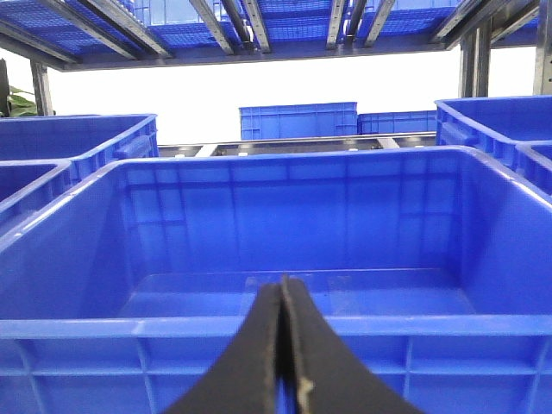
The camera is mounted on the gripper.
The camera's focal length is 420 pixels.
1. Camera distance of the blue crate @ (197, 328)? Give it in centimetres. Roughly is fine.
22 cm
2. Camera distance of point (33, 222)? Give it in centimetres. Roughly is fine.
36 cm
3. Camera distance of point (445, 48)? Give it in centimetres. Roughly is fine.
202 cm
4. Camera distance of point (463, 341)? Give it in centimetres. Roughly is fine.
21 cm
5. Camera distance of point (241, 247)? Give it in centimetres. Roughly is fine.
55 cm
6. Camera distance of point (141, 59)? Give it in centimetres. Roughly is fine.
213 cm
